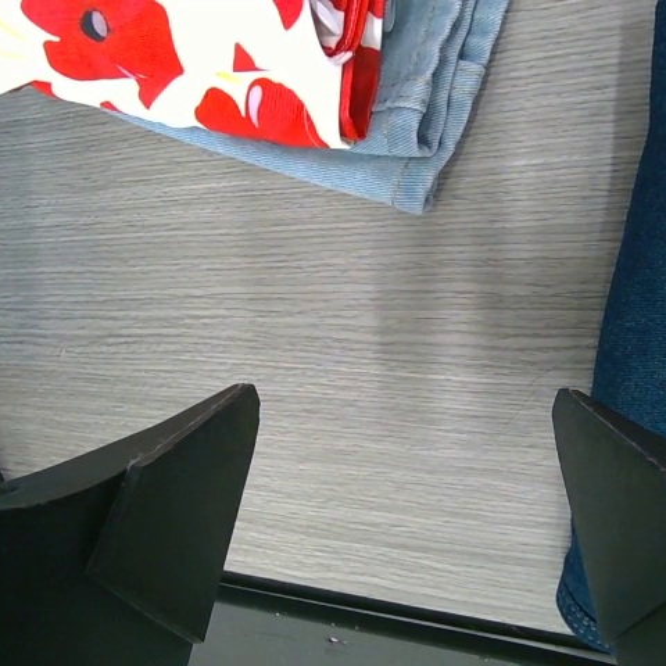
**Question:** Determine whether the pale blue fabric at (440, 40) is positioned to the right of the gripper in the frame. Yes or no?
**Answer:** yes

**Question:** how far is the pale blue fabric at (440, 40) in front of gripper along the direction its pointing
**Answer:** about 0.109m

